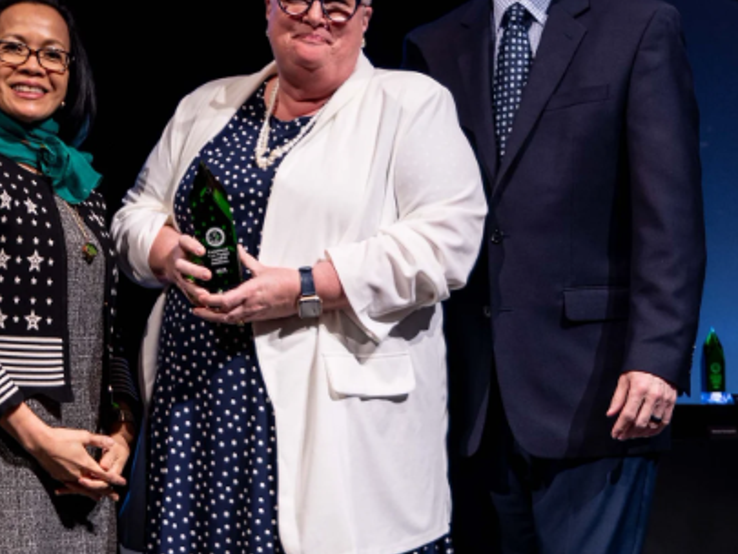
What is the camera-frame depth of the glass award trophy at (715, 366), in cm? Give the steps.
Opposite edges: (712, 329), (712, 403)
True size across the line of sight ≈ 23.6 cm
Apparent size = 403 - 329 = 74 px
Focal length ≈ 1490 px
Distance = focal length · true size / apparent size = 1490 · 23.6 / 74 = 475.2 cm
